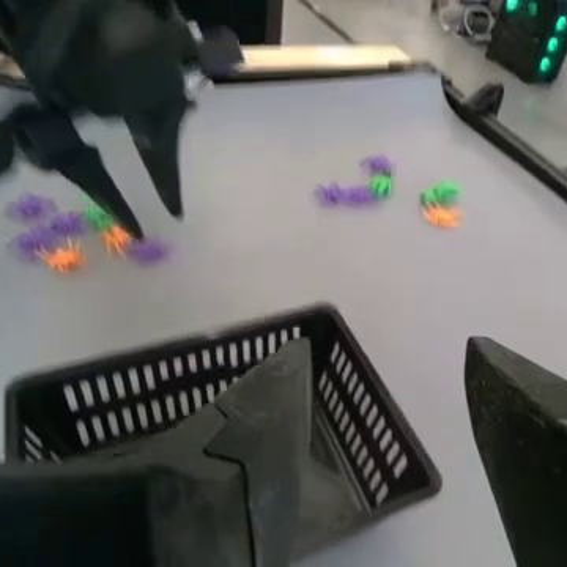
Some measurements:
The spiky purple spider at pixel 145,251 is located 27.8 centimetres from the end effector's fingertips.
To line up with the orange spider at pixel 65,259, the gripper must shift left.
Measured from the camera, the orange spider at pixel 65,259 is 32.7 centimetres away.
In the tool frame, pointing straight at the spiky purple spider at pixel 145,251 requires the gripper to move down.
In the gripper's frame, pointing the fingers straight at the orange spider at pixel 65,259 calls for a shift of 18.9 centimetres to the left and 4.5 centimetres down.
